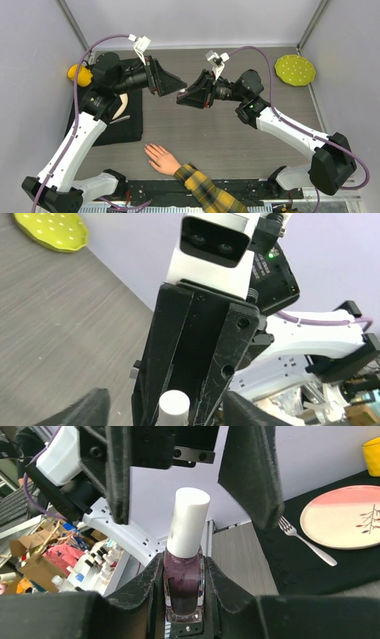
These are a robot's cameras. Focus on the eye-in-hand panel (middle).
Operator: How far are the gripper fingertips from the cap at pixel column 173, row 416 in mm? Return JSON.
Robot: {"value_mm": 17}
